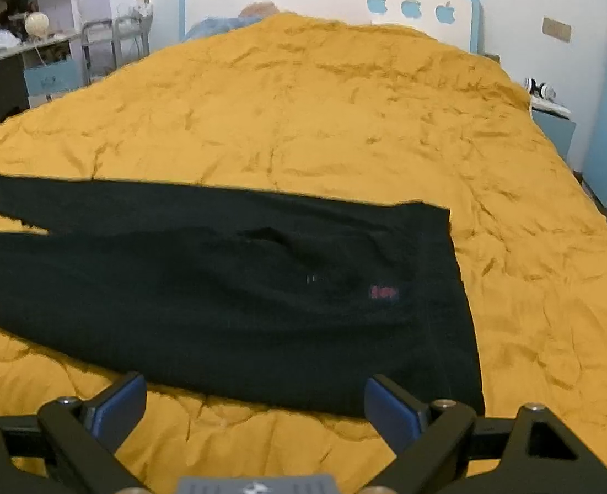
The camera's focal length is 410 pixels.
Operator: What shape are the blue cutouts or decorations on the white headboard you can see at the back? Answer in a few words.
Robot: Apple shapes
Operator: Relative to the camera, is pixel (460,154) farther off than pixel (347,4)? (Y/N)
Robot: N
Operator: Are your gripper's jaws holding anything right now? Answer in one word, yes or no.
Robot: No
Operator: How far is the bedspread seen at (317,103) to pixel (288,276)? In centimetres, please.
Robot: 79.3 cm
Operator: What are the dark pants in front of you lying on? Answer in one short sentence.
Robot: The dark pants are lying on a yellow bedspread.
